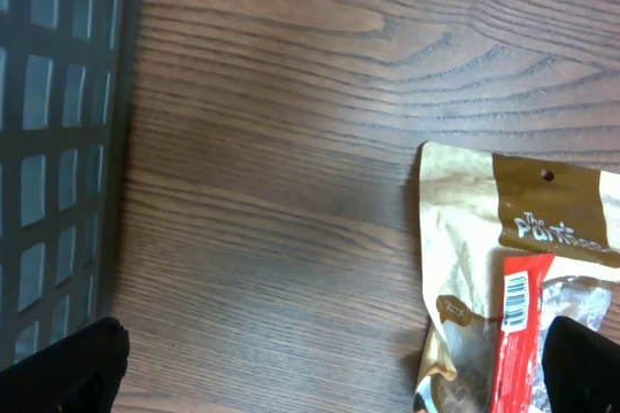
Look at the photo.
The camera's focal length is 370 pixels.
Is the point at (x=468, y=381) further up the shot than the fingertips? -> No.
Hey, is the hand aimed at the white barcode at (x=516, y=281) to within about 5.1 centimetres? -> no
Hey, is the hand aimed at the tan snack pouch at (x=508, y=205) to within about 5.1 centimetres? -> no
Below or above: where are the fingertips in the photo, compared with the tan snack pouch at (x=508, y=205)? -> The fingertips appear below the tan snack pouch at (x=508, y=205) in the photo.
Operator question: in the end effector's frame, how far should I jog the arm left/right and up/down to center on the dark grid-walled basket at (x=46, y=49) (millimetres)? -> It's 104 millimetres to the left and 65 millimetres up.
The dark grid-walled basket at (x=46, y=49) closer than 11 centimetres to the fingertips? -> no
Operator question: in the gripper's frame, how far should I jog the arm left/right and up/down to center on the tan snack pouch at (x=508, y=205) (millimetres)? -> The alignment correction needed for the tan snack pouch at (x=508, y=205) in gripper coordinates is 105 millimetres to the right and 21 millimetres down.
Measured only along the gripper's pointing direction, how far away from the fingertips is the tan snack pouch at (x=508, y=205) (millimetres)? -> About 123 millimetres along the axis.
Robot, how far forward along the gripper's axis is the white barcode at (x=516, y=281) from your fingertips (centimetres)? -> 9 centimetres from the fingertips.
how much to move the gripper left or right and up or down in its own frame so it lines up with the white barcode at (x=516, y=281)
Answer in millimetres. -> To center the white barcode at (x=516, y=281) on the tool axis, the gripper moves 104 millimetres to the right and 53 millimetres down.
